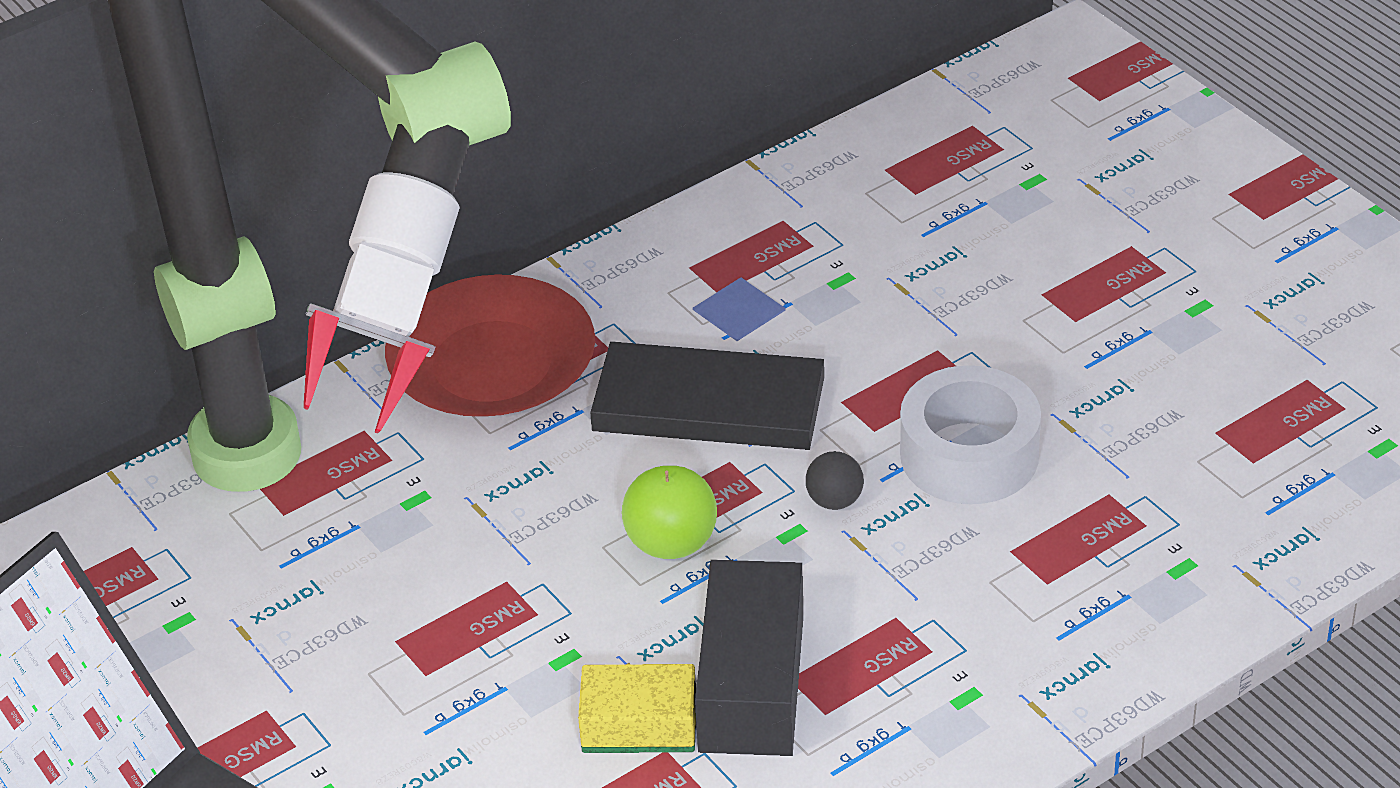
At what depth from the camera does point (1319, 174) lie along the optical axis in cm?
272.3

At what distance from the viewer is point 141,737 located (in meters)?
2.230

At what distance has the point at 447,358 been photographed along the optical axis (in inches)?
101.74

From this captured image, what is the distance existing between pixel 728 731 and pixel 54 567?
0.509 m

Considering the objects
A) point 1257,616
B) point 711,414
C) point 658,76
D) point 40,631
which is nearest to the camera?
point 40,631

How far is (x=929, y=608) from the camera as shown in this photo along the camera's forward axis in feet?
7.728

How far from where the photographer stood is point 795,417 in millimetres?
2486

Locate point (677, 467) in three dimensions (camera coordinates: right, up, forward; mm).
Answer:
(-18, -58, 2389)

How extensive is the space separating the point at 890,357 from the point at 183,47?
67.8cm

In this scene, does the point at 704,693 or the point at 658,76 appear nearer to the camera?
the point at 704,693

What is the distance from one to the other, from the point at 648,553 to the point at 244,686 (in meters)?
0.333

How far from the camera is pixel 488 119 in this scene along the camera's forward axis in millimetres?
2159

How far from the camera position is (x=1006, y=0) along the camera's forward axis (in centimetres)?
295.0

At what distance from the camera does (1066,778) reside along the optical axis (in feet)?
7.303

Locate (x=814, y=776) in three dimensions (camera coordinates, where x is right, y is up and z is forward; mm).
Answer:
(85, -285, 2237)

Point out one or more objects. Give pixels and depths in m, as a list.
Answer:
- ball [834, 480]: 2.406 m

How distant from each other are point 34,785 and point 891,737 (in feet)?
2.072

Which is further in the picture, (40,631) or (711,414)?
(711,414)
